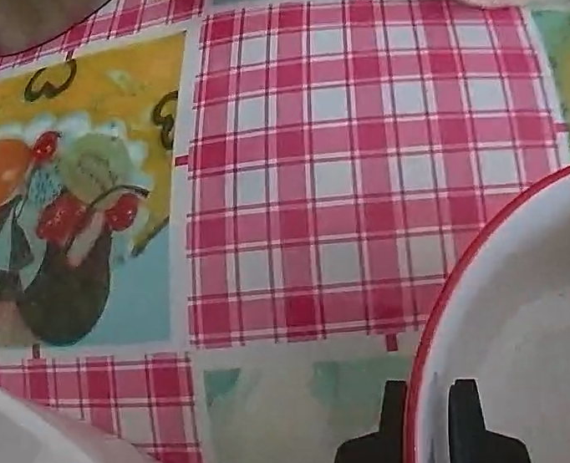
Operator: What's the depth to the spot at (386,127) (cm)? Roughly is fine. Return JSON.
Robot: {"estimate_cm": 16}
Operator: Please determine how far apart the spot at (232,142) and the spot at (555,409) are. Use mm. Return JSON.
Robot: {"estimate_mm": 132}
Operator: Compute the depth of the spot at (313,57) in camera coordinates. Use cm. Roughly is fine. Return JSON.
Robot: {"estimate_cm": 17}
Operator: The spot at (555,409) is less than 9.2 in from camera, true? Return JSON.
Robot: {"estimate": true}
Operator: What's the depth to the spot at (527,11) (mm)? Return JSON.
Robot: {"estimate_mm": 167}
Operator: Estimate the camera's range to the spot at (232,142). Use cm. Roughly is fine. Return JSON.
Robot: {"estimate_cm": 17}
